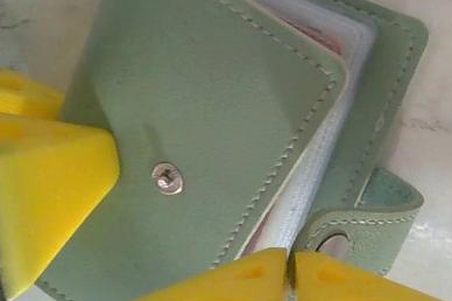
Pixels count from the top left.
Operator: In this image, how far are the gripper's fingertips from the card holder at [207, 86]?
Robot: That's about 43mm.
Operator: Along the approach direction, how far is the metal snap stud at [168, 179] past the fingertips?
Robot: Roughly 22mm.
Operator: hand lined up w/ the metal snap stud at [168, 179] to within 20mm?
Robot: No.
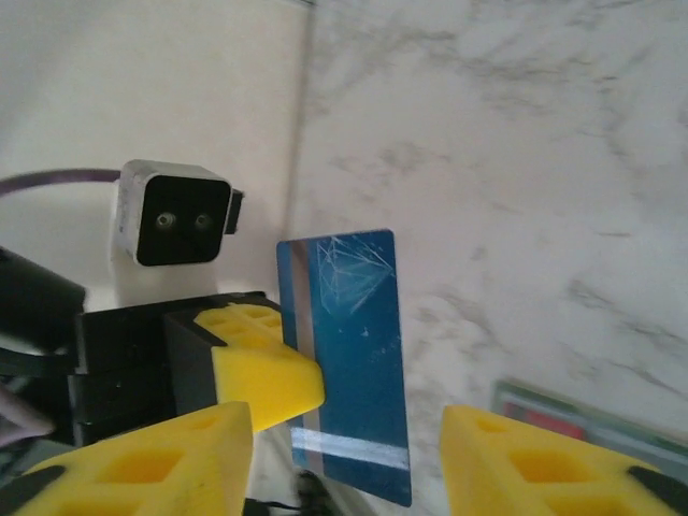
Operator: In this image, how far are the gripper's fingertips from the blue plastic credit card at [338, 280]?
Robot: That's about 55mm.
